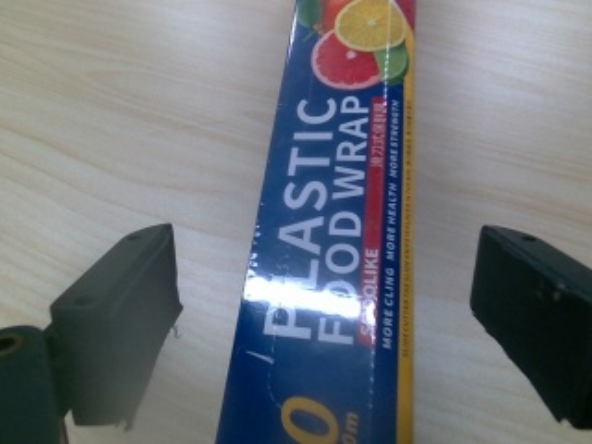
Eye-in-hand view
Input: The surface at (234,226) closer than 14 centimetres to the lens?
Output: no
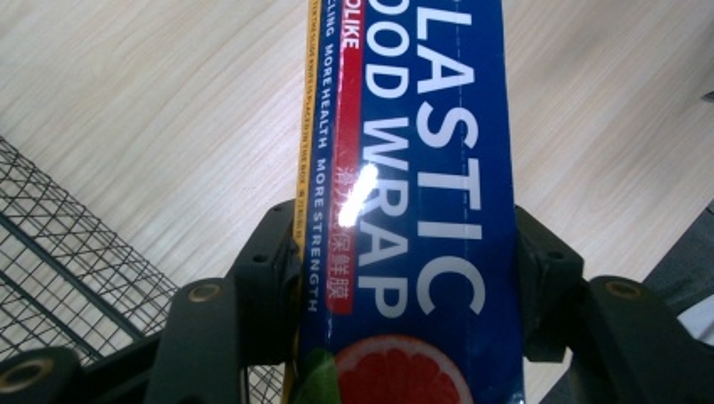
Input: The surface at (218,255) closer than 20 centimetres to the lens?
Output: no
